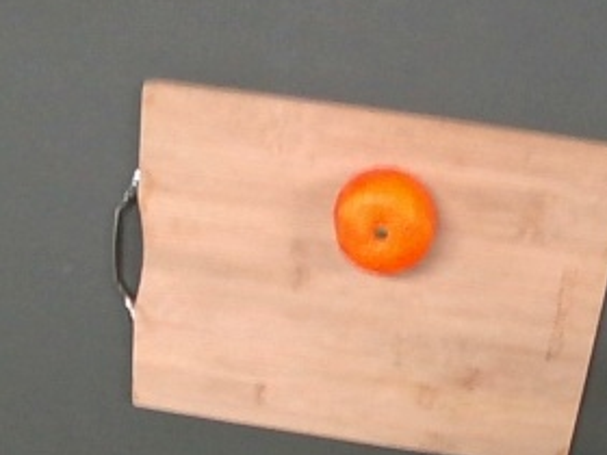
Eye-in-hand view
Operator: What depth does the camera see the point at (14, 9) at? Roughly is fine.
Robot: roughly 0.61m
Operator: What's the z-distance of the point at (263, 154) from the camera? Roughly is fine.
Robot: roughly 0.58m
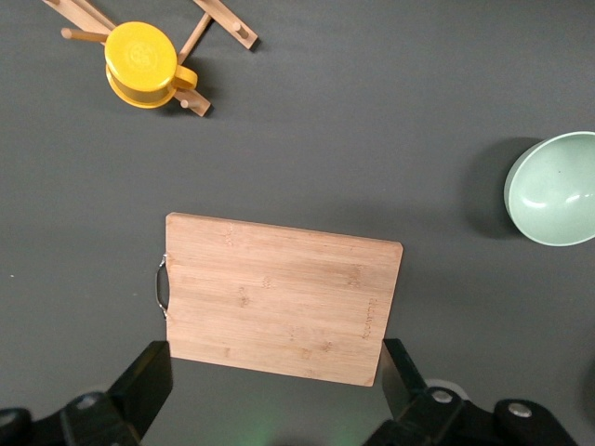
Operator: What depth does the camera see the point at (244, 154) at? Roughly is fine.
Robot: roughly 0.48m
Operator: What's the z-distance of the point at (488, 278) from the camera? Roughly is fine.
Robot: roughly 0.51m
